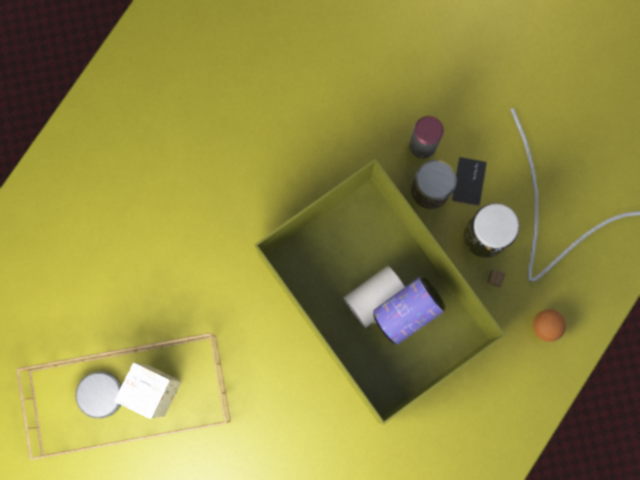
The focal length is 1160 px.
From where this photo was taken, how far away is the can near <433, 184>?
Around 2.09 meters.
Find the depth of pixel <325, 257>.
The camera is 2.18 meters from pixel <325, 257>.
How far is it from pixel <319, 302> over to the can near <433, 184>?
The distance is about 0.31 meters.
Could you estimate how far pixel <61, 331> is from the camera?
Somewhere near 2.16 meters.
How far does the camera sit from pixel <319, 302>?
Roughly 2.17 meters from the viewpoint.
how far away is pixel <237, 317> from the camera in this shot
Around 2.17 meters.
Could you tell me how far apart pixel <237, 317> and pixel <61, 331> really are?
Somewhere around 0.33 meters.
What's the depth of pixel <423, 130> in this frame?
It's 2.08 meters away.
